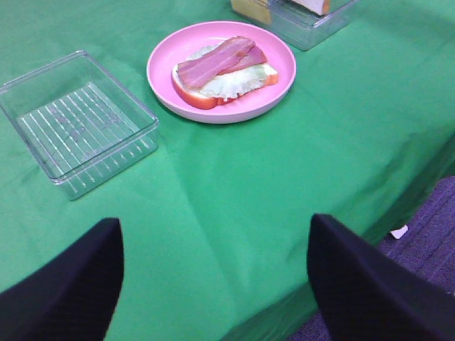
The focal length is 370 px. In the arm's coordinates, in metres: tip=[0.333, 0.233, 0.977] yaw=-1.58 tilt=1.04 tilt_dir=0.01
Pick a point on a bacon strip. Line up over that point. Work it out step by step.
Bacon strip: at (196, 73)
Going straight down, the gripper lands: below the image
Gap right in the image ≈ -0.027 m
Gap up in the image ≈ 0.346 m
Image right, in the arm's axes = (cos(yaw), sin(yaw)) = (cos(-1.58), sin(-1.58)) = (-0.009, -1.000)
Image up, in the arm's axes = (-sin(yaw), cos(yaw)) = (1.000, -0.009)
Move = gap right · image right + gap up · image up = -0.027 · (-0.009, -1.000) + 0.346 · (1.000, -0.009) = (0.346, 0.024) m
Target = tip + move = (0.333, 0.233) + (0.346, 0.024) = (0.679, 0.257) m
Length of the move = √(0.346² + 0.024²) = 0.347 m
Lined up before moving (within 0.02 m)? 0.347 ≥ 0.02, so no
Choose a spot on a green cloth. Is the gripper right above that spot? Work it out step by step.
Green cloth: at (216, 209)
Going straight down, the gripper lands: below the image
Gap right in the image ≈ 0.000 m
Gap up in the image ≈ 0.147 m
Image right, in the arm's axes = (cos(yaw), sin(yaw)) = (cos(-1.58), sin(-1.58)) = (-0.009, -1.000)
Image up, in the arm's axes = (-sin(yaw), cos(yaw)) = (1.000, -0.009)
Move = gap right · image right + gap up · image up = 0.000 · (-0.009, -1.000) + 0.147 · (1.000, -0.009) = (0.147, -0.001) m
Target = tip + move = (0.333, 0.233) + (0.147, -0.001) = (0.480, 0.232) m
Length of the move = √(0.147² + (-0.001)²) = 0.147 m
Lined up (within 0.02 m)? 0.147 ≥ 0.02, so no
